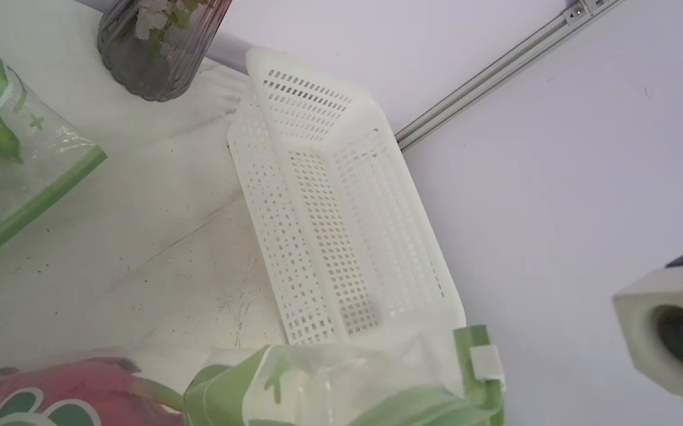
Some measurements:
Q1. Out of the spot at pixel (75, 19) and the spot at pixel (201, 72), which is closer in?
A1. the spot at pixel (75, 19)

Q2. Out of the spot at pixel (371, 124) and the spot at pixel (144, 290), which is closer in?
A2. the spot at pixel (144, 290)

Q3. Out of the spot at pixel (58, 328) and the spot at pixel (42, 68), which is closer in?
A3. the spot at pixel (58, 328)

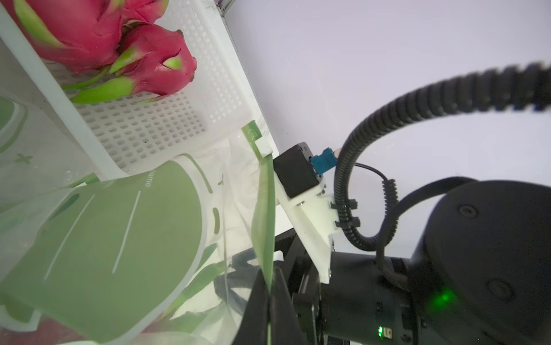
Q4. Out of the spot at pixel (379, 242) and the spot at pixel (211, 91), which is closer in?
A4. the spot at pixel (379, 242)

Q5. Out of the spot at pixel (346, 39) and the spot at pixel (174, 117), which is closer in?
A5. the spot at pixel (174, 117)

Q6. Out of the spot at pixel (394, 323) and the spot at pixel (479, 67), which is closer in?
A6. the spot at pixel (394, 323)

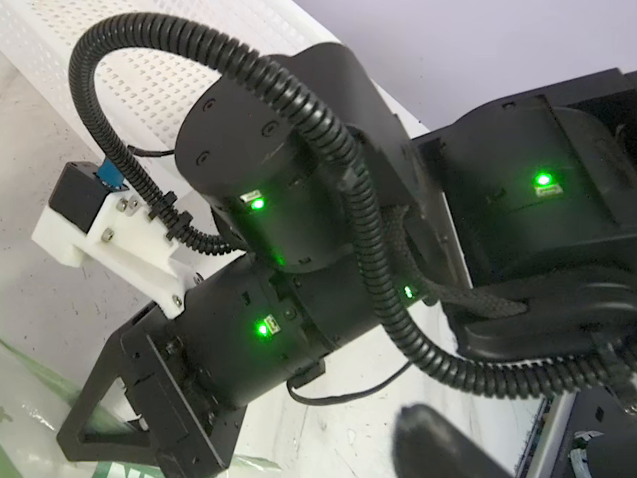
Q7. Out of the spot at pixel (59, 448) and the spot at pixel (410, 286), which is closer in?
A7. the spot at pixel (410, 286)

Q8. Out of the spot at pixel (422, 396) and the spot at pixel (189, 305), which is closer in?
A8. the spot at pixel (189, 305)

Q9. Out of the spot at pixel (263, 146) and the spot at pixel (636, 340), which is closer in?
A9. the spot at pixel (263, 146)

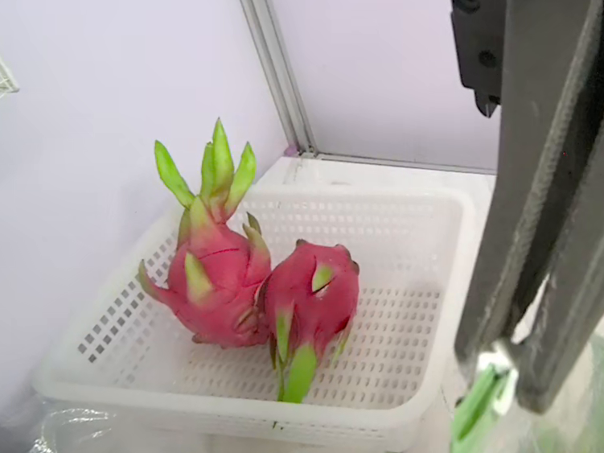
Q10. Out of the spot at pixel (191, 346) and the spot at pixel (144, 435), which is closer in?
A10. the spot at pixel (144, 435)

Q11. Out of the spot at pixel (2, 327) and the spot at pixel (252, 113), which is closer in?
A11. the spot at pixel (2, 327)

Q12. Out of the spot at pixel (80, 219) and the spot at pixel (378, 450), which is closer in?
A12. the spot at pixel (378, 450)

